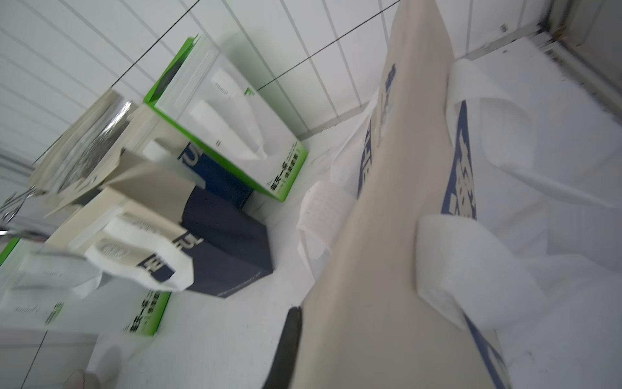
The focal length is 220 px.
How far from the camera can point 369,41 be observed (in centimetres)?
38.7

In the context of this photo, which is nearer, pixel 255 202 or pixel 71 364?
pixel 255 202

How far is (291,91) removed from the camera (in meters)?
0.46

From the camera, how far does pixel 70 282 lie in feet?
1.28

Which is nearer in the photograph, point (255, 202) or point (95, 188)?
point (95, 188)

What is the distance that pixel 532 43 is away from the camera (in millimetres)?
351

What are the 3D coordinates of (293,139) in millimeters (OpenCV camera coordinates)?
(-19, -104, 440)

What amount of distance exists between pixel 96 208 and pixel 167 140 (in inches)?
7.18

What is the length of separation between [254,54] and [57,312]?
0.55 m

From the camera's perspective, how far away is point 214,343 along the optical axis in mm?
408

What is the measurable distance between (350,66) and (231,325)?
1.681 feet

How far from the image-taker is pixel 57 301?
37.8 cm

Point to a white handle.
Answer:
(471, 256)

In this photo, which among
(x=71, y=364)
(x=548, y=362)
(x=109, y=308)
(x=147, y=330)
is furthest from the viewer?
(x=71, y=364)

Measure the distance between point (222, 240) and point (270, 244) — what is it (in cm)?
13.7

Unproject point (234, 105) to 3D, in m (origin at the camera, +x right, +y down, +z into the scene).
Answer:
(-0.102, -0.123, 0.322)

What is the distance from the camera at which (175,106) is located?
0.944ft

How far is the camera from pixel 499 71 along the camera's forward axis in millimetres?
357
